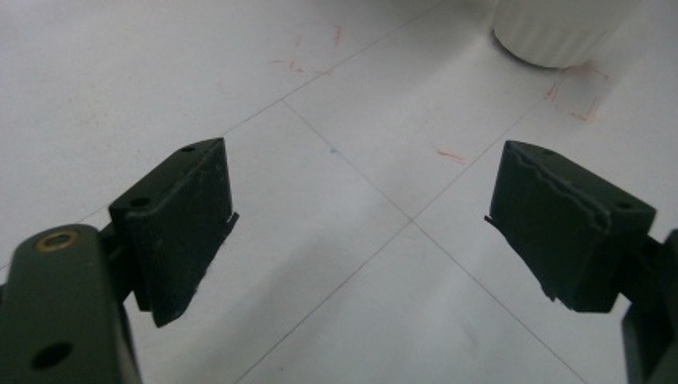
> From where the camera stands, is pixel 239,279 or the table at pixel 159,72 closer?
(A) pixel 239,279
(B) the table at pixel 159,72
(A)
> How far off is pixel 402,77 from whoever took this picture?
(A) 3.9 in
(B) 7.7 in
(B)
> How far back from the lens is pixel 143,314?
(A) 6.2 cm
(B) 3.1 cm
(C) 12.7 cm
(C)
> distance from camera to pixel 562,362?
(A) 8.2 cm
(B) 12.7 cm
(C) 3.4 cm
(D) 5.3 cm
(B)
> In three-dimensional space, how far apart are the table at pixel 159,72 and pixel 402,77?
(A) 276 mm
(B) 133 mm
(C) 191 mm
(B)
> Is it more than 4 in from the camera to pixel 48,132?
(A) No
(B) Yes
(B)
